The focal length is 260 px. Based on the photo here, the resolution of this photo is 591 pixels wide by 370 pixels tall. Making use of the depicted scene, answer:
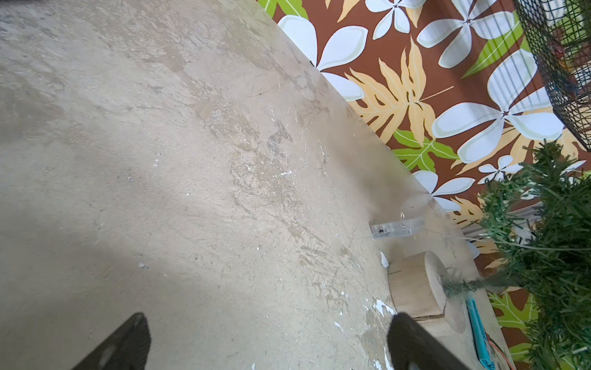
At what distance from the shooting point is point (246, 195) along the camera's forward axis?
229mm

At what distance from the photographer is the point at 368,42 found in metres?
0.500

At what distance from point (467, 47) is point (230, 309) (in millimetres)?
579

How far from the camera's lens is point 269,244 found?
8.89 inches

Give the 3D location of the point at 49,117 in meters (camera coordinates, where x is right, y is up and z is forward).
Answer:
(-0.143, 0.037, 0.136)

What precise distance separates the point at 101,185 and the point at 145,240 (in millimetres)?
40

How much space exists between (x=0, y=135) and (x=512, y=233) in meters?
0.410

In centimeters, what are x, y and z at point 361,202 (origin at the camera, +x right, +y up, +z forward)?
(9.8, -2.5, 40.4)

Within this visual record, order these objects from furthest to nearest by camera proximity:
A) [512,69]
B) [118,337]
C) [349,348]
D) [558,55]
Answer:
[512,69]
[558,55]
[349,348]
[118,337]

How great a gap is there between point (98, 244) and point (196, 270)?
59 millimetres

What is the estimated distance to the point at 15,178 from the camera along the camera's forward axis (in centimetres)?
11.5

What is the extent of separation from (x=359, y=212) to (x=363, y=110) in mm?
298

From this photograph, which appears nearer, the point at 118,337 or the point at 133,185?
the point at 118,337

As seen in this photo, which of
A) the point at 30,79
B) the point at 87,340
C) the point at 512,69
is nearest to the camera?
the point at 87,340

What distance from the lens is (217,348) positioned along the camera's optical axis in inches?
6.17

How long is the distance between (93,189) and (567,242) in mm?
387

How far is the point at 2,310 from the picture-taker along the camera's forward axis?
9.6 cm

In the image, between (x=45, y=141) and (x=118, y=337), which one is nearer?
(x=118, y=337)

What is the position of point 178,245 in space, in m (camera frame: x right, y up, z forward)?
(-0.078, -0.037, 0.164)

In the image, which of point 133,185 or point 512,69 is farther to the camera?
point 512,69

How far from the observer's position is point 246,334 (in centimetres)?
17.5

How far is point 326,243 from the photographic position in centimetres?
29.1

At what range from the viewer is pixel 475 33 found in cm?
48.7
